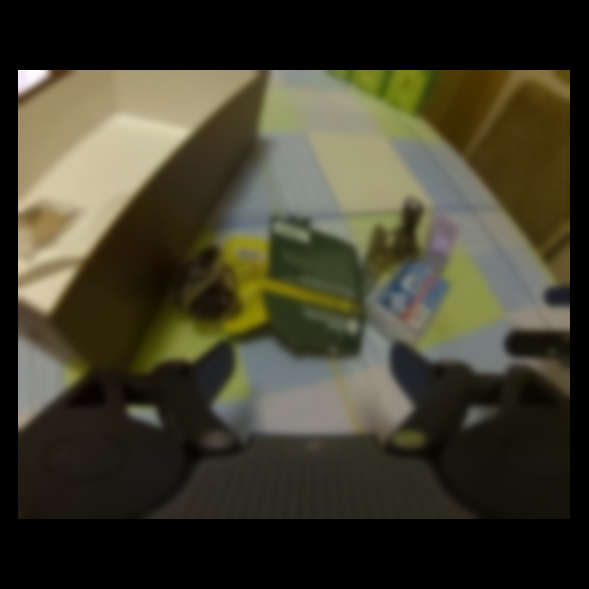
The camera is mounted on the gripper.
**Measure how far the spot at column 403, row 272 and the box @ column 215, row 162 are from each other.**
19.9 cm

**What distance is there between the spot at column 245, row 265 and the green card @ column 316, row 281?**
6.8 cm

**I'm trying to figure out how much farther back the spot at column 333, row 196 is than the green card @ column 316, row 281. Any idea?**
11.7 cm

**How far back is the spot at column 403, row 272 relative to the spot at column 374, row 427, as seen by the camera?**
5.4 cm

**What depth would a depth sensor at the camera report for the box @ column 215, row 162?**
27.2 cm

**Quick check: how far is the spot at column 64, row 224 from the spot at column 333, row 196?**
30.6 cm

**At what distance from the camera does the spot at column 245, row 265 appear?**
28.6 cm

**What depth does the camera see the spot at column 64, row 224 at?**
26.6 cm

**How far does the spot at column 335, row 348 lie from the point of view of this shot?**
24.4 cm

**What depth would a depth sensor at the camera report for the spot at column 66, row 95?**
27.2 cm

